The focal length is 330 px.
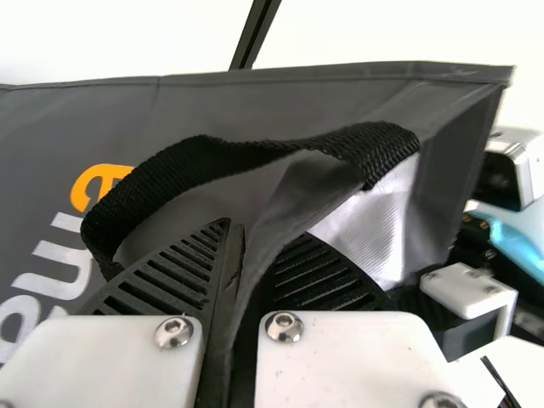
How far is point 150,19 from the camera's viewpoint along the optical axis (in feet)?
1.13

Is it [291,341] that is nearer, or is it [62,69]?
[291,341]

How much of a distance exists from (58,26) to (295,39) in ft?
1.01

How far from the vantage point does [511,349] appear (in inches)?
21.51

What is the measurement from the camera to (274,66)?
518 mm

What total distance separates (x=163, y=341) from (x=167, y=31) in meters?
0.38

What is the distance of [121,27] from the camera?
33.5 cm

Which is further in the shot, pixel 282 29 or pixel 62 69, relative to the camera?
pixel 282 29

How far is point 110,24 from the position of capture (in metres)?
0.33

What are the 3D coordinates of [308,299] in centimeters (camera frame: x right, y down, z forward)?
(0.9, 2.6, 8.7)

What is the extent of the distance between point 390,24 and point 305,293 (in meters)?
0.62

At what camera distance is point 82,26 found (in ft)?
1.03

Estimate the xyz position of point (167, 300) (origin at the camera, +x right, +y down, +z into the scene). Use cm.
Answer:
(-2.6, 2.6, 8.4)

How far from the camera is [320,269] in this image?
0.315 feet

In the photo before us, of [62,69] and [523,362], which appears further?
[523,362]

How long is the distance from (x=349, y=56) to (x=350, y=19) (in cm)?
9.6

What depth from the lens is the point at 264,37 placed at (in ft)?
1.49
